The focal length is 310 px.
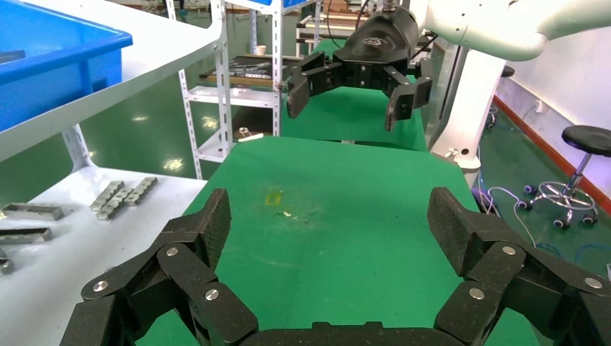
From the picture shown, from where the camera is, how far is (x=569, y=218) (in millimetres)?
2019

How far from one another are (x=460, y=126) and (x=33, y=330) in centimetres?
214.4

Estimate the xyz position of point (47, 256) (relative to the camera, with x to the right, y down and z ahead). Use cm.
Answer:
(-56.1, 17.3, 67.4)

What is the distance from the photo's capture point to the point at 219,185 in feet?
2.361

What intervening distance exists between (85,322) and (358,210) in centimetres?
61.8

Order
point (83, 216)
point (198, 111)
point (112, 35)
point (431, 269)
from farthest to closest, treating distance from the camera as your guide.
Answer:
point (198, 111)
point (83, 216)
point (431, 269)
point (112, 35)

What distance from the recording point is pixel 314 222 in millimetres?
636

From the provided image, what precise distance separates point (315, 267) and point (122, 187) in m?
0.649

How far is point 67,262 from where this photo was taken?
0.663m

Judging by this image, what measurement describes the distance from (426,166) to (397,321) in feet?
1.579

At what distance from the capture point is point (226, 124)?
32.87 inches

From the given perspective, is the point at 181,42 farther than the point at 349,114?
No

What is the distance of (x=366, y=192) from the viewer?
731 mm

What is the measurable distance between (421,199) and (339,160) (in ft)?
0.757

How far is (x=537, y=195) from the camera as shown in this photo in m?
2.316

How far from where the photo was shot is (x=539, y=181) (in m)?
2.484

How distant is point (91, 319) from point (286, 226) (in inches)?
21.36

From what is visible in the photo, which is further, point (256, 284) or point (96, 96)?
point (256, 284)

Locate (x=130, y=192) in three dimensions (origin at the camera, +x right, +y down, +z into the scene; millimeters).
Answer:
(-488, 42, 867)

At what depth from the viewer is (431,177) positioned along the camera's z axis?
0.797 m

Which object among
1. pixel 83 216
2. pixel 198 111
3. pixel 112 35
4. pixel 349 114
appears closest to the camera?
pixel 112 35

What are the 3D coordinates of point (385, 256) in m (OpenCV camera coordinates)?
(0.145, 0.145, 0.572)

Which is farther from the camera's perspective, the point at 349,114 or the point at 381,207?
the point at 349,114
